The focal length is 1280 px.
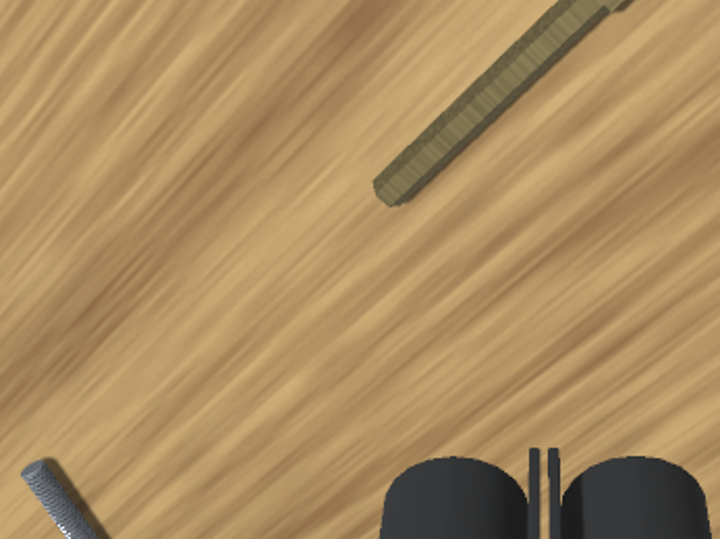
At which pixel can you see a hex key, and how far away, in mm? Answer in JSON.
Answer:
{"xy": [525, 52], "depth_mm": 215}

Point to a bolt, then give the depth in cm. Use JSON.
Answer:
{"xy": [77, 533], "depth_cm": 30.0}

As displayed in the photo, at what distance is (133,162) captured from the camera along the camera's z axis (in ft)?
0.832

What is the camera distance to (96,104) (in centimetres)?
24.9

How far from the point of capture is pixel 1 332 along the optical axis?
11.18 inches

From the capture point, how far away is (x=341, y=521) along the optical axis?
28.7 centimetres

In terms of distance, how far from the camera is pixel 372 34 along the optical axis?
0.745 feet

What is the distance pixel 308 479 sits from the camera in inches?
11.14

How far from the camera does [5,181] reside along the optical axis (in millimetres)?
264
